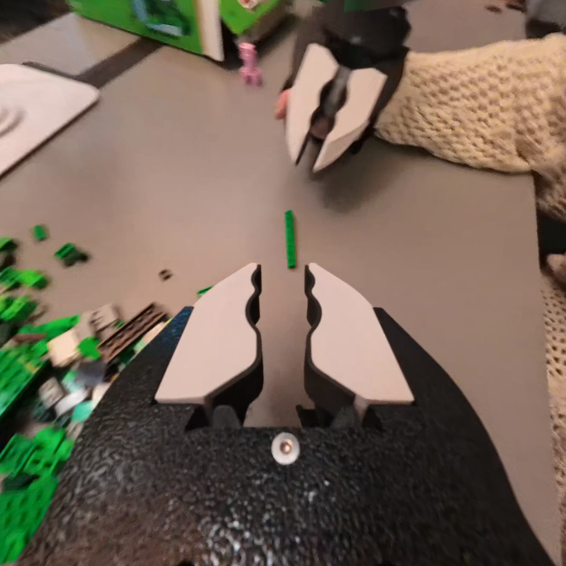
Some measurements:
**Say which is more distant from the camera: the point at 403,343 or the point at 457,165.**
point at 457,165

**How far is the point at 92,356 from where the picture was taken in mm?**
168

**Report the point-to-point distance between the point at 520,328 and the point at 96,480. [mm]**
291

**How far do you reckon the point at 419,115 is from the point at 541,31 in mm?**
3764

